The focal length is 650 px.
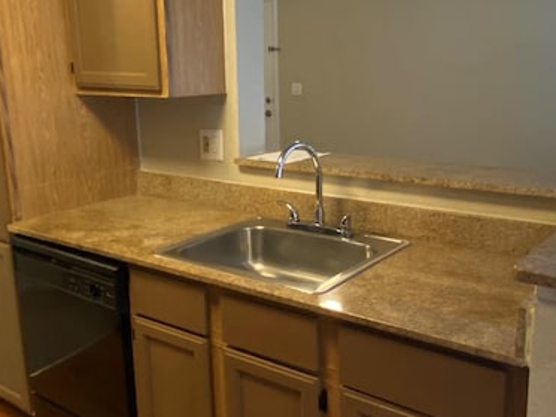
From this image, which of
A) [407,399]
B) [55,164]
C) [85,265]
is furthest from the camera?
[55,164]

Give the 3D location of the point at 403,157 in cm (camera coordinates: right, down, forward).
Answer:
(114, -47, 591)

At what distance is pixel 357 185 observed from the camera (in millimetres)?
2228

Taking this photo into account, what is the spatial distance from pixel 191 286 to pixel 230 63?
38.4 inches

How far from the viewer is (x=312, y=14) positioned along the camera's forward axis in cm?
618

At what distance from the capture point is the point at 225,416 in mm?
1904

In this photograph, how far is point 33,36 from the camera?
2402 mm

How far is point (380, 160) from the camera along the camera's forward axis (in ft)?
8.11

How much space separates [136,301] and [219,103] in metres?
0.89

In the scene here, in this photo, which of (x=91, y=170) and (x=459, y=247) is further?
(x=91, y=170)

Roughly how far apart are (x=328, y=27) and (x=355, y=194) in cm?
421

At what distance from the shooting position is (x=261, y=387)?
5.89ft

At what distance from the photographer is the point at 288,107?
260 inches

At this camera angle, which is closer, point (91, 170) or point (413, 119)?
point (91, 170)

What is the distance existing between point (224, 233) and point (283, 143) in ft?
14.8

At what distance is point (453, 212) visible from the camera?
2.03 meters

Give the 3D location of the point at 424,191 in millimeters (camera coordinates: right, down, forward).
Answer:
(470, -55, 2088)

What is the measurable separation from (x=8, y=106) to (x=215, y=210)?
855 mm

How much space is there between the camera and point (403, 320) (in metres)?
1.47

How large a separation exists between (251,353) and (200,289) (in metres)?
0.24

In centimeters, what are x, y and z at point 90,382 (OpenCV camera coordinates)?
(-66, 61, 226)

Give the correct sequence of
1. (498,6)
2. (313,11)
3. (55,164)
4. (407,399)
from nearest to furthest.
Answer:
1. (407,399)
2. (55,164)
3. (498,6)
4. (313,11)

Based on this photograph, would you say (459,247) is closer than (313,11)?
Yes
